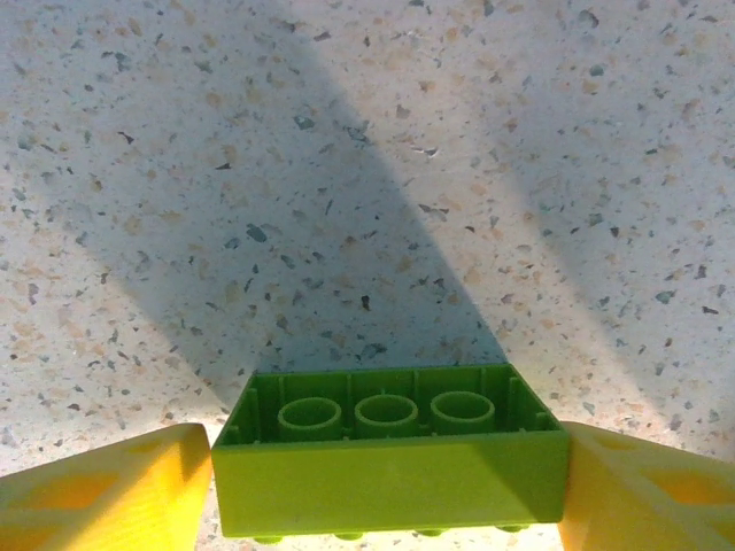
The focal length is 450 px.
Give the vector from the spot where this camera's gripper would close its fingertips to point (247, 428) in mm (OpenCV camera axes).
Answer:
(-28, -2, 5)

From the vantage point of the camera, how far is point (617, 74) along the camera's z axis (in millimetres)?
96

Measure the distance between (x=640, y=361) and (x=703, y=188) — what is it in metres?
0.043

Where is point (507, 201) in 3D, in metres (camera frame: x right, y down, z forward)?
(0.031, -0.018, 0.101)

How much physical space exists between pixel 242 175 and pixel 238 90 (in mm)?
18

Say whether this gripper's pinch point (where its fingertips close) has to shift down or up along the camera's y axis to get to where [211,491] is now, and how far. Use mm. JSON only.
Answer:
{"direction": "down", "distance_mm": 20}

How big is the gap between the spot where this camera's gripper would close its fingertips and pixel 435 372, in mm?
23

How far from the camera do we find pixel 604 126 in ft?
0.321

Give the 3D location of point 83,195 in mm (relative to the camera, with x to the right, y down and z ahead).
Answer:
(-63, -19, 99)

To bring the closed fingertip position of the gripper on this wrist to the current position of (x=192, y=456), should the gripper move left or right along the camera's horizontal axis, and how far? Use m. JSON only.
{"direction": "left", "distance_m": 0.035}

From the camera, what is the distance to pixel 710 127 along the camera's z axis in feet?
0.323

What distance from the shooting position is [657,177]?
0.101 metres

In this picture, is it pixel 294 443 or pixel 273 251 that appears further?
pixel 273 251

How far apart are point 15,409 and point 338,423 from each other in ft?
0.271

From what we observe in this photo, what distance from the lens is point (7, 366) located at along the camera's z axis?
0.351 feet

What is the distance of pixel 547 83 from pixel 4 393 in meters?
0.146

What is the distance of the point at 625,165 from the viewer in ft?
0.328

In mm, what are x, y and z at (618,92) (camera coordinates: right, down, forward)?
(54, -41, 97)

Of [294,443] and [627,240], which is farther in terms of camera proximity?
[627,240]

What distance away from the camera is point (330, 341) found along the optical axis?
0.107 metres

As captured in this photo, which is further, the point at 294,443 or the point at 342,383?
the point at 342,383

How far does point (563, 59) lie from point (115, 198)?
4.02 inches

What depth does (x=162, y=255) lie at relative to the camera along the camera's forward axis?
0.102 metres

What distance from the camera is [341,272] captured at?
10.4 cm

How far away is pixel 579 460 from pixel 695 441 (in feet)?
0.198
